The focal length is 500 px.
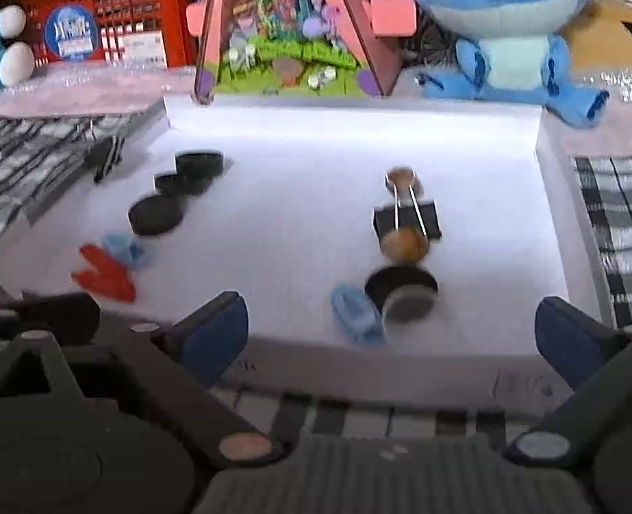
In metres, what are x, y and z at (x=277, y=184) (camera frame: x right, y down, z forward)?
(-0.025, -0.045, 0.323)

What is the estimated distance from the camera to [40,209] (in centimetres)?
27.7

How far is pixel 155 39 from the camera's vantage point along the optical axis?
21.05 inches

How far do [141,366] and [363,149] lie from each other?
0.944 feet

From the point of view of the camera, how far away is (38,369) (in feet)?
0.268

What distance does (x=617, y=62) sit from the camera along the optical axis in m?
0.406

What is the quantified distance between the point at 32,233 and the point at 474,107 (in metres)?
0.303

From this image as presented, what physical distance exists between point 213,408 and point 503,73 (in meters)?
0.383

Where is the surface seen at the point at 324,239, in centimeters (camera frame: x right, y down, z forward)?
(0.5, -0.9, 27.6)

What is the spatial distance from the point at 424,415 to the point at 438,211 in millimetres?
134

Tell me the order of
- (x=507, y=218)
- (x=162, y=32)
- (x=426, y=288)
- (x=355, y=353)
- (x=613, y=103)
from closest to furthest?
(x=355, y=353), (x=426, y=288), (x=507, y=218), (x=613, y=103), (x=162, y=32)

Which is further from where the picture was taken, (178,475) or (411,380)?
(411,380)

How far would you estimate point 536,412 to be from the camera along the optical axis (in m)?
0.176

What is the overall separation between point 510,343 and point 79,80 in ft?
1.822

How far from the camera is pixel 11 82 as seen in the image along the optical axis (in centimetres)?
54.7

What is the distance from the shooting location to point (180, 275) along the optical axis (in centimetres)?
26.3

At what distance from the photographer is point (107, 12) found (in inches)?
21.04

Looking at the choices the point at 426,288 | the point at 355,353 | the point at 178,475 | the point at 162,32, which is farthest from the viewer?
the point at 162,32

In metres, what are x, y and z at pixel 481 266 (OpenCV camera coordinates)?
(0.082, 0.006, 0.248)

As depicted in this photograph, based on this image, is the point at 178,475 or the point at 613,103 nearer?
the point at 178,475

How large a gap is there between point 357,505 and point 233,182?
0.964 feet

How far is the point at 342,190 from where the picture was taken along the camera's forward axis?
1.018ft

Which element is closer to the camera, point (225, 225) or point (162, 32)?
point (225, 225)
